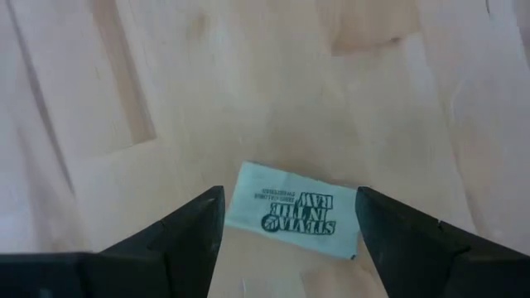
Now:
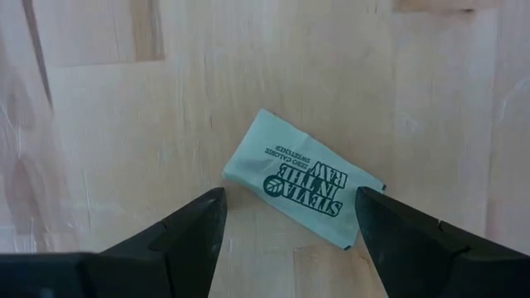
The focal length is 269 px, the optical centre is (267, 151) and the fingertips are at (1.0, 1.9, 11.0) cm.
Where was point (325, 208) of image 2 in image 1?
[320, 230]
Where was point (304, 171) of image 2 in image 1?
[292, 204]
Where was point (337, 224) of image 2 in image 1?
[336, 240]
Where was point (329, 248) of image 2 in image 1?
[333, 265]
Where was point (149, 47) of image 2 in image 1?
[143, 131]
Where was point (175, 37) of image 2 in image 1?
[162, 119]
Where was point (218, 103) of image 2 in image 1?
[207, 165]
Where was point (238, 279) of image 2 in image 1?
out of view
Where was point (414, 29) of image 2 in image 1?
[354, 65]
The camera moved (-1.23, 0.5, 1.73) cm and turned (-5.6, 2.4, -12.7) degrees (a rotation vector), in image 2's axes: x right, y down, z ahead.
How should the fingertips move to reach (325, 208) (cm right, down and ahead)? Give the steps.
Same point in image 1: (320, 230)
Lens distortion: small
Without the rotation = (320, 230) rotated by (5.6, -2.4, 12.7) degrees = (292, 210)
Disparity in x = 292 - 325 = -33 px
Pixels from centre = 292 - 267 = 25 px
Depth = (focal length * move right - pixels from centre * move ahead) / disparity = (269 * (-1.23) - 25 * 1.73) / (-33) = (-330.87 - 43.25) / (-33) = -374.12 / (-33) = 11.3 cm
Right of the camera = (x - centre x) * depth / focal length = (325 - 267) * 11.3 / 269 = 2.4 cm
Down from the camera = (y - centre y) * depth / focal length = (208 - 151) * 11.3 / 269 = 2.4 cm
Offset = (right, down, depth) - fingertips = (2.4, 2.4, 11.3) - (1.0, 1.9, 11.0) = (1.4, 0.5, 0.3) cm
If I closed now, would that point be between the fingertips? yes
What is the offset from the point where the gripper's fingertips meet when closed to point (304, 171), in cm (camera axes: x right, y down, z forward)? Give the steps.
Same point in image 1: (292, 204)
Lens distortion: small
Without the rotation = (292, 204) rotated by (5.6, -2.4, 12.7) degrees = (271, 180)
Disparity in x = 271 - 304 = -33 px
Pixels from centre = 271 - 267 = 4 px
Depth = (focal length * move right - pixels from centre * move ahead) / disparity = (269 * (-1.23) - 4 * 1.73) / (-33) = (-330.87 - 6.92) / (-33) = -337.79 / (-33) = 10.2 cm
Right of the camera = (x - centre x) * depth / focal length = (304 - 267) * 10.2 / 269 = 1.4 cm
Down from the camera = (y - centre y) * depth / focal length = (171 - 151) * 10.2 / 269 = 0.8 cm
Offset = (right, down, depth) - fingertips = (1.4, 0.8, 10.2) - (1.0, 1.9, 11.0) = (0.4, -1.1, -0.8) cm
If I closed now, would that point be between the fingertips? maybe
